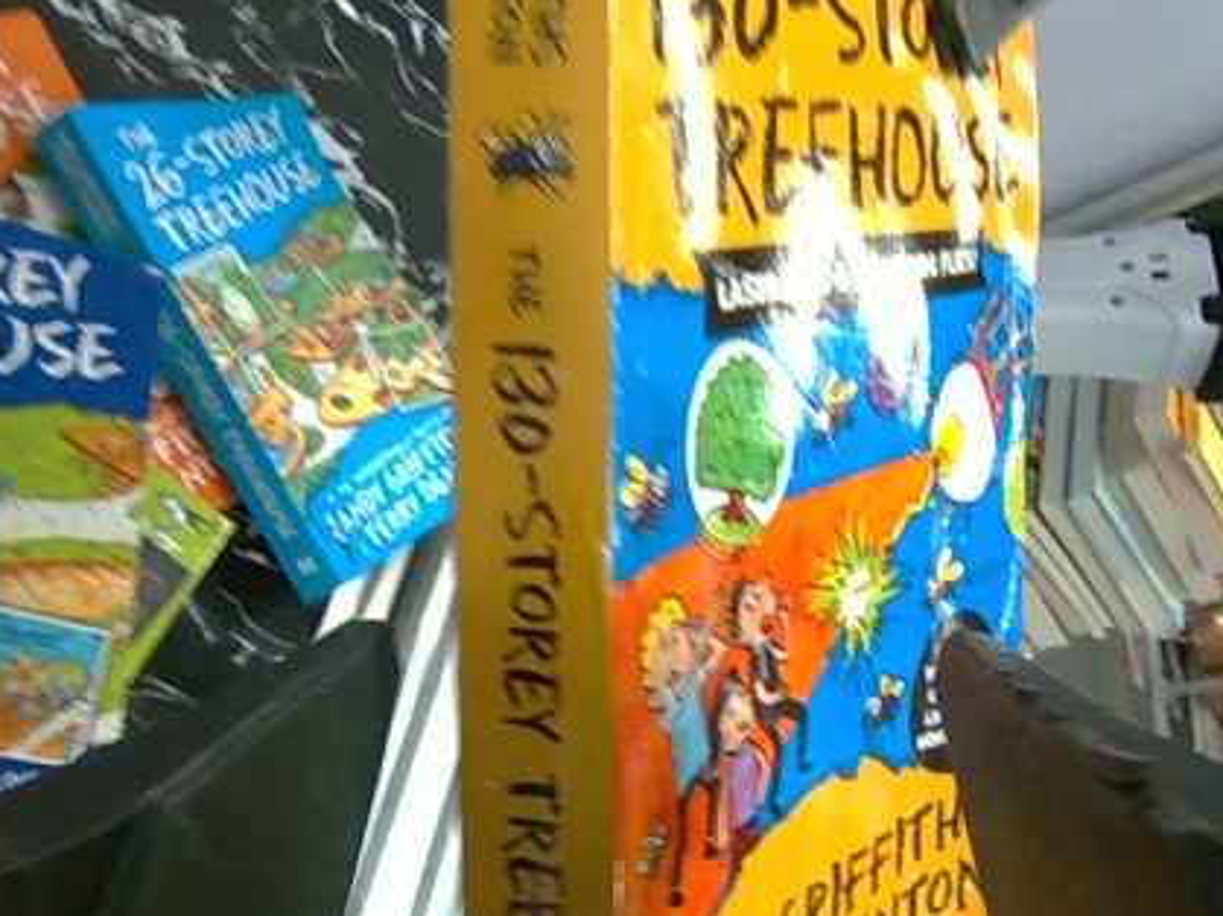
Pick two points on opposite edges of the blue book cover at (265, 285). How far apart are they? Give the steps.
True size ≈ 19.7 cm
Edge pixels: (157, 100), (413, 539)
Size in the image = √((413 − 157)² + (539 − 100)²) = 508 px
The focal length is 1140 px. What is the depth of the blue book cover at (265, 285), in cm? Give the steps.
Distance = focal length × true size ÷ size in the image = 1140 × 19.7 ÷ 508 = 44.2 cm
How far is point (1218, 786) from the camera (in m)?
0.091
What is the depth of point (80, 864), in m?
0.071
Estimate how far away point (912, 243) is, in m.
0.192
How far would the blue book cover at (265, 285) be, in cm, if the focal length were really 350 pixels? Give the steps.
Distance = focal length × true size ÷ size in the image = 350 × 19.7 ÷ 508 = 13.6 cm
